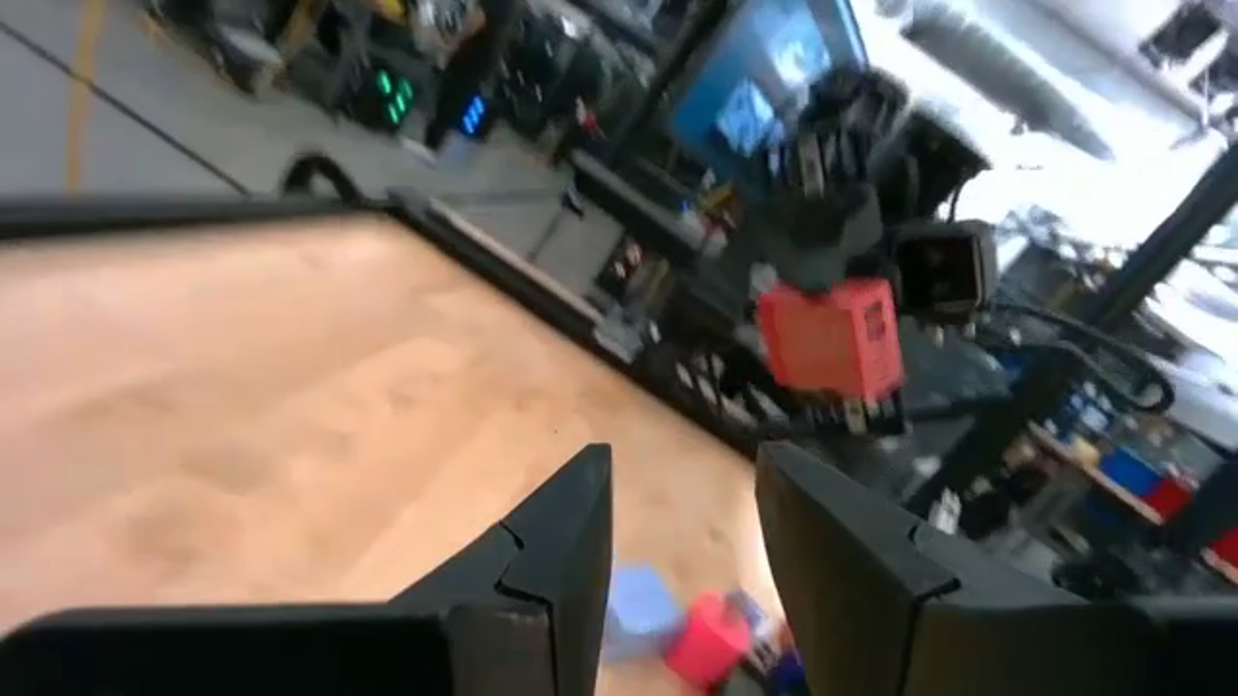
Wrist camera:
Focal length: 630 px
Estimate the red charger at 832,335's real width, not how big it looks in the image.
0.060 m
